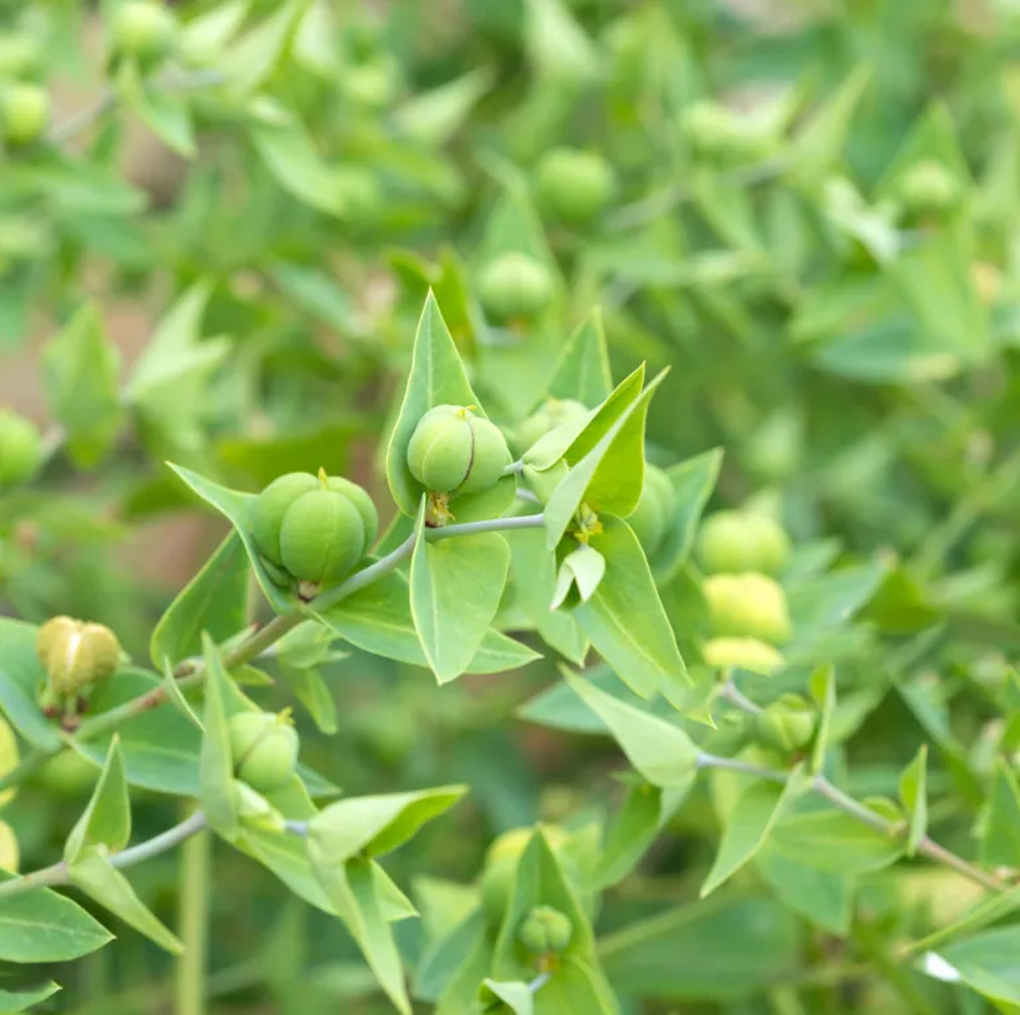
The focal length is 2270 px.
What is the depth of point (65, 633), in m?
0.303
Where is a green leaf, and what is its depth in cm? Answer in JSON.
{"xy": [424, 396], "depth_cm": 28.2}
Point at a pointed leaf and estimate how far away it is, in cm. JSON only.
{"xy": [217, 748], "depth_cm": 26.7}
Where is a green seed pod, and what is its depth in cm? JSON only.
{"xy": [457, 451], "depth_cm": 26.9}
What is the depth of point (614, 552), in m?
0.285
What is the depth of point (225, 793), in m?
0.269
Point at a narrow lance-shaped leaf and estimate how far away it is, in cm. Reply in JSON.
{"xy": [456, 595], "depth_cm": 27.8}
